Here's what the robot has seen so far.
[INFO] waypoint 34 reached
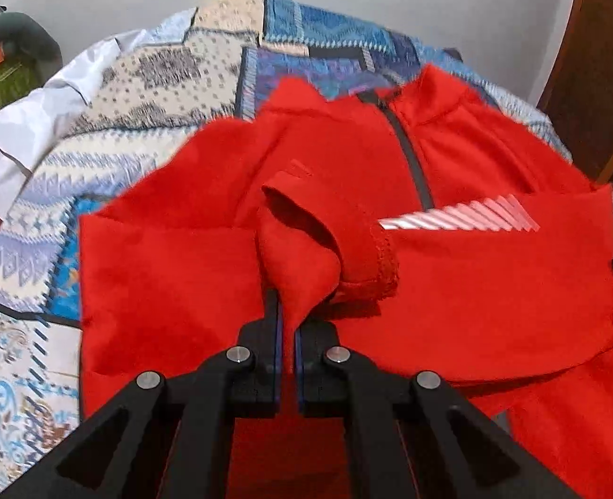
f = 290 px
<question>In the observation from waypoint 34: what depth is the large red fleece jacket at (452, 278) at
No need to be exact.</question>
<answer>Looking through the camera, the large red fleece jacket at (452, 278) is about 153mm away.</answer>
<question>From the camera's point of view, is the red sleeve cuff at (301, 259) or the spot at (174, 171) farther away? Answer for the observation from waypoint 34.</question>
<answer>For the spot at (174, 171) versus the red sleeve cuff at (301, 259), the deeper object is the spot at (174, 171).</answer>
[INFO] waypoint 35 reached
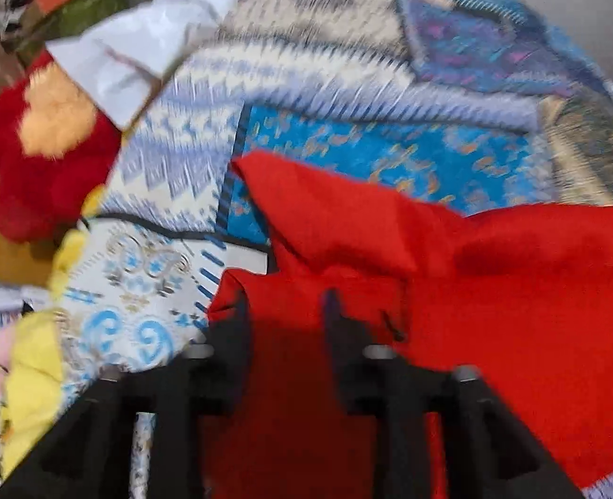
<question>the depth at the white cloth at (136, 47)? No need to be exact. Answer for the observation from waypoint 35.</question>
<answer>The distance between the lens and the white cloth at (136, 47) is 246mm.</answer>
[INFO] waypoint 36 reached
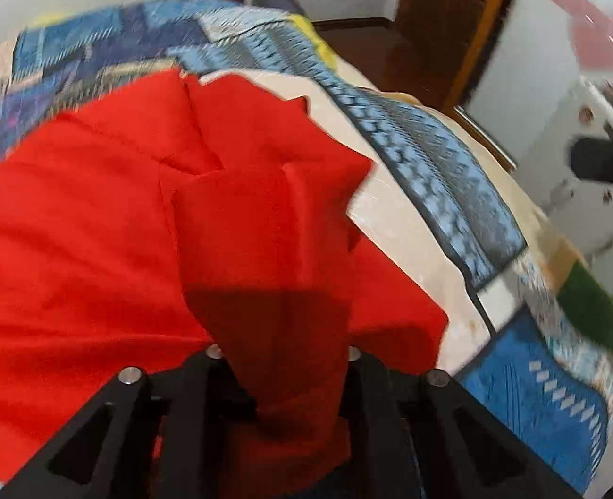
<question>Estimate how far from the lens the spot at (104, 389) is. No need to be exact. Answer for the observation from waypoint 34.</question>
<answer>The spot at (104, 389) has a depth from the camera of 121mm.</answer>
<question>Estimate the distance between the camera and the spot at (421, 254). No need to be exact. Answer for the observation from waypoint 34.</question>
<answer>The photo places the spot at (421, 254) at a depth of 163mm.</answer>
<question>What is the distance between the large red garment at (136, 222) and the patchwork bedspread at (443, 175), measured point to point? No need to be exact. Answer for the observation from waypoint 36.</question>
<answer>Between the large red garment at (136, 222) and the patchwork bedspread at (443, 175), the distance is 207mm.</answer>
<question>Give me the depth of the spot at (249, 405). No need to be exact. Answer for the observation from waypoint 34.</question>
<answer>The distance from the camera to the spot at (249, 405) is 68mm.</answer>
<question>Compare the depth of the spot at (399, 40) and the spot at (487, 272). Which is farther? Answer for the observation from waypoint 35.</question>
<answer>Of the spot at (399, 40) and the spot at (487, 272), the one with the larger depth is the spot at (399, 40).</answer>
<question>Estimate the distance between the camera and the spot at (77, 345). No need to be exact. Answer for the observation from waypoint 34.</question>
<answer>From where the picture was taken, the spot at (77, 345) is about 142mm away.</answer>
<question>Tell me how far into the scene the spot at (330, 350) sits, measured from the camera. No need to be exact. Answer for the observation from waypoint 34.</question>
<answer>Along the camera's viewing axis, the spot at (330, 350) is 82mm out.</answer>
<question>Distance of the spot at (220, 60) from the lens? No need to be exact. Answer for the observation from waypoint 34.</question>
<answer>The spot at (220, 60) is at a depth of 352mm.</answer>
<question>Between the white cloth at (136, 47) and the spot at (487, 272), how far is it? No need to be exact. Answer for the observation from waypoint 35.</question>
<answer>In the real scene, the spot at (487, 272) and the white cloth at (136, 47) are separated by 422mm, point to point.</answer>
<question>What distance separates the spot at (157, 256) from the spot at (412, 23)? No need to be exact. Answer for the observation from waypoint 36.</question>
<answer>In the real scene, the spot at (157, 256) and the spot at (412, 23) are separated by 2191mm, point to point.</answer>
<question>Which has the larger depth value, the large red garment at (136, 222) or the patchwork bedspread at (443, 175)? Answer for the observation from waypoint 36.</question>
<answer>Looking at the large red garment at (136, 222) and the patchwork bedspread at (443, 175), the one further back is the patchwork bedspread.</answer>
